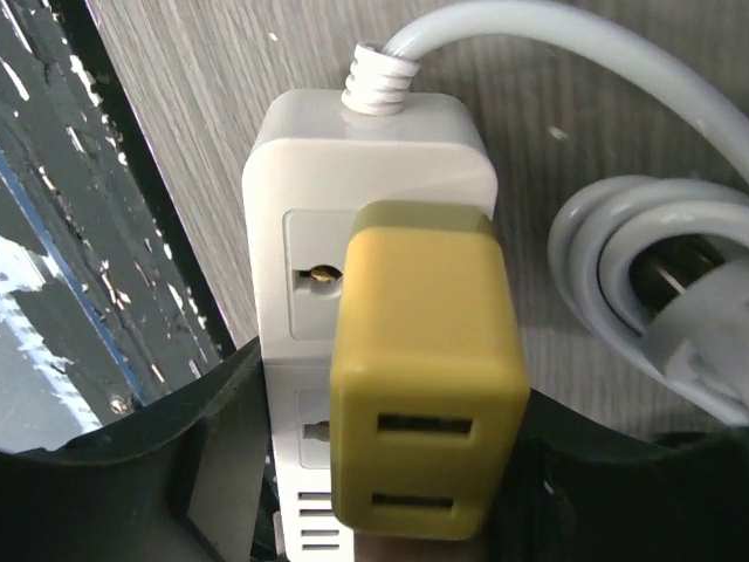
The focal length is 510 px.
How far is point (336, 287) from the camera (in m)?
0.11
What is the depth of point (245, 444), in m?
0.12
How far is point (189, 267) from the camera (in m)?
0.20
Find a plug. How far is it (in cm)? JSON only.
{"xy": [428, 376], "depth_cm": 7.4}
